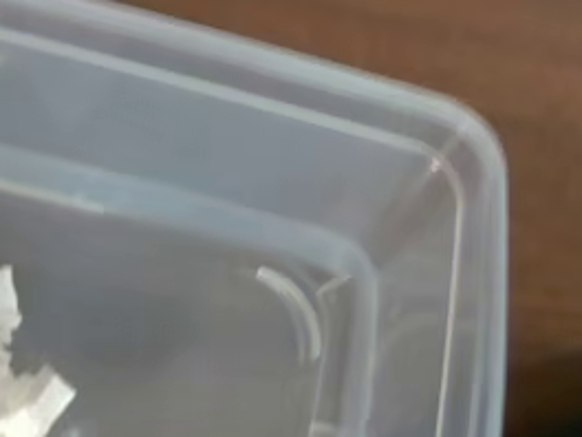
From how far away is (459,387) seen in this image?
163 mm

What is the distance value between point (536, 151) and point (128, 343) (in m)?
0.196

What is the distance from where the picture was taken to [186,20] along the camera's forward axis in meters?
0.321

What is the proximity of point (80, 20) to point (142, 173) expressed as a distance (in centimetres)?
7.5

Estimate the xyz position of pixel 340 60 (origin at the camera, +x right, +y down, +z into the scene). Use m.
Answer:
(0.021, -0.069, 0.327)

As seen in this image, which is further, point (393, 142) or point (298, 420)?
point (298, 420)

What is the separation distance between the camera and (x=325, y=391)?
0.838ft

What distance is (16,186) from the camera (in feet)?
0.874

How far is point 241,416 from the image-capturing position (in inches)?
9.76

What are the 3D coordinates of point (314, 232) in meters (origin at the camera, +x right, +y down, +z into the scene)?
(0.008, 0.006, 0.268)

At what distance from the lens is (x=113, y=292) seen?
0.846 ft

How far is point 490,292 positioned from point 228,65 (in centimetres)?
8.9

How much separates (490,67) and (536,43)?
30mm

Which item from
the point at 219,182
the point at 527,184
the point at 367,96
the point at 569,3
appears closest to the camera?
the point at 367,96

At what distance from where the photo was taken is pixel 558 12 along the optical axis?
36.1 centimetres

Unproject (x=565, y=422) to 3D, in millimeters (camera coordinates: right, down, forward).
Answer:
(104, 78, 273)

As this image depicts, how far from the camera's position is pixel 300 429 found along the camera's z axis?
0.249 m

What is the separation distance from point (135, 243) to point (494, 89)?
0.584 ft

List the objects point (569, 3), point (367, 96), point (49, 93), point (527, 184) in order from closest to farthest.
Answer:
point (367, 96) < point (49, 93) < point (527, 184) < point (569, 3)

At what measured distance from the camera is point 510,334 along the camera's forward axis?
11.22 inches

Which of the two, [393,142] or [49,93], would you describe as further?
[49,93]

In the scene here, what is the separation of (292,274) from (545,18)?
188 mm

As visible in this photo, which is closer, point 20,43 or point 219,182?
point 20,43
